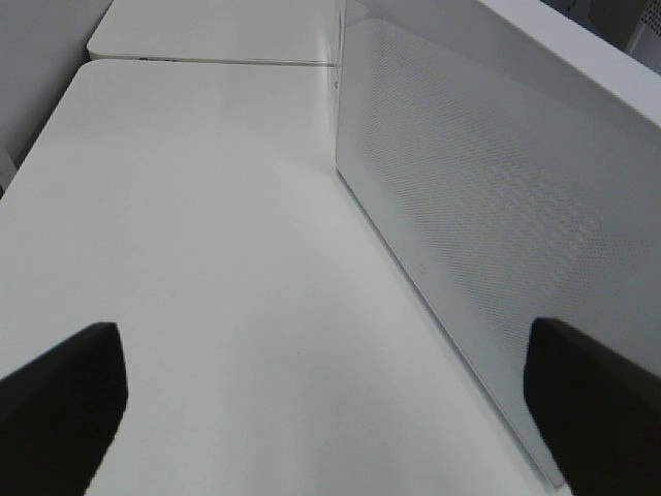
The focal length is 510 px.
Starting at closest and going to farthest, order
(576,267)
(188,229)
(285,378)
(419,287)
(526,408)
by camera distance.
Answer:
(576,267) < (526,408) < (285,378) < (419,287) < (188,229)

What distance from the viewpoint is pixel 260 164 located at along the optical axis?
521 millimetres

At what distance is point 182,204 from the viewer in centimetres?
48.4

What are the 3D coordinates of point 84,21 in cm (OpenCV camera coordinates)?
(-32.1, -26.8, 67.6)

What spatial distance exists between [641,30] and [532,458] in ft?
1.207

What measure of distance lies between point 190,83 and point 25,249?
0.277 meters

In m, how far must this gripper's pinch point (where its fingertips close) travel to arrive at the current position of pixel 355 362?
0.263

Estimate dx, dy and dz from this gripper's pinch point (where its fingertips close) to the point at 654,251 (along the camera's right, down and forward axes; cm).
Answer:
(13.3, -2.1, 8.9)

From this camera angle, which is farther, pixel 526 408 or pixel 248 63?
pixel 248 63

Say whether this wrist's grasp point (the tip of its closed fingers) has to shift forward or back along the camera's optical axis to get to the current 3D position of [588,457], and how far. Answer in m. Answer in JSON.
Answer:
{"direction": "back", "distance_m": 0.023}

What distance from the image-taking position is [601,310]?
244mm

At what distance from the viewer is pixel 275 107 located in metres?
0.588

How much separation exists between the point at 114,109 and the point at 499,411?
0.503 meters

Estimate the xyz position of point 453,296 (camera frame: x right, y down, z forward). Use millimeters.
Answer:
(90, 51, 367)

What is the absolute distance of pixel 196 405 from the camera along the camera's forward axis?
0.353 metres

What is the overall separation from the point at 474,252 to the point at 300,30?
0.493 metres

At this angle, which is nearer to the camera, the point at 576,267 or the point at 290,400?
the point at 576,267

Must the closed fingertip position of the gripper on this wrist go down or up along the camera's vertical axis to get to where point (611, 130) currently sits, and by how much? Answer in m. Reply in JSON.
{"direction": "up", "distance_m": 0.071}

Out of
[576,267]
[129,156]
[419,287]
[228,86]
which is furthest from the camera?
[228,86]

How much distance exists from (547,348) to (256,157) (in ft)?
1.462

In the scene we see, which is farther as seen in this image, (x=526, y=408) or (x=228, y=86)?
(x=228, y=86)

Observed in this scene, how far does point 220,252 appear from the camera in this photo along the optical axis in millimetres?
444

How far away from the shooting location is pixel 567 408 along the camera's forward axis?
0.342 feet

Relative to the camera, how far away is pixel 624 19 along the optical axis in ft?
1.623

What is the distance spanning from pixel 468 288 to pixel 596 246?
120 millimetres

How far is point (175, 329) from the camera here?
394 millimetres

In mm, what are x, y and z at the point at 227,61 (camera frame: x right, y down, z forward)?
(-129, -209, 653)
